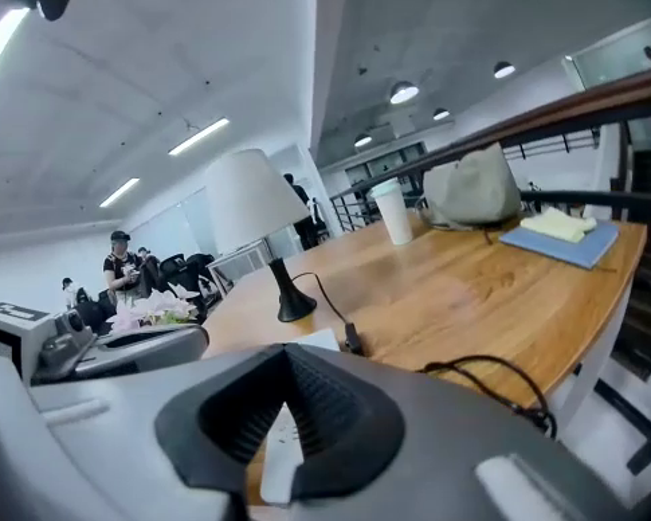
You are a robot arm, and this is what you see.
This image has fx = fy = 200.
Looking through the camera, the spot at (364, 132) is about 518 cm away.
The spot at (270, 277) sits 84 cm from the camera.
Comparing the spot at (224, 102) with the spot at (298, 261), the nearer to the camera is the spot at (298, 261).
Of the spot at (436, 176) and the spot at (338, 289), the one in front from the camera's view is the spot at (338, 289).
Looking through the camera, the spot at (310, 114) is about 245 cm away.
